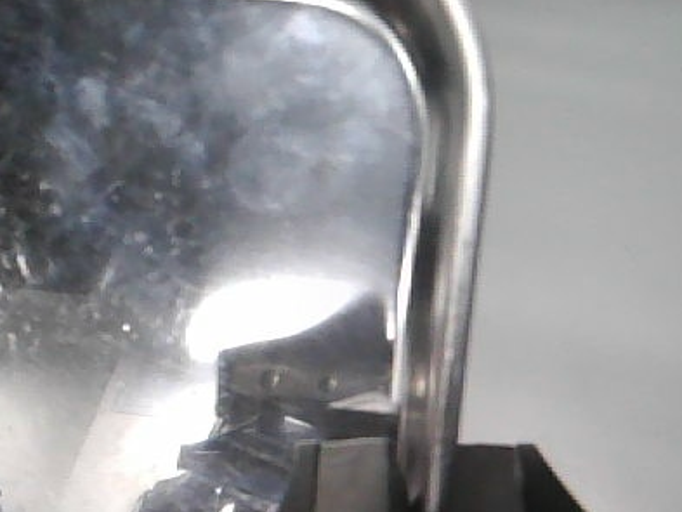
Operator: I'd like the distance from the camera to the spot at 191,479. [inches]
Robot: 6.7 inches
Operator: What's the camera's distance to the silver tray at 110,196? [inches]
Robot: 7.0 inches
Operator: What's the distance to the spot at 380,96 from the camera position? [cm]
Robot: 16.4 centimetres
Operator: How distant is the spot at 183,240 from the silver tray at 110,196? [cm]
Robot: 1.7 centimetres
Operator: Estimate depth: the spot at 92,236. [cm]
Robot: 18.0 centimetres
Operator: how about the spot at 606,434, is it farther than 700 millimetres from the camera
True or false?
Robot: true
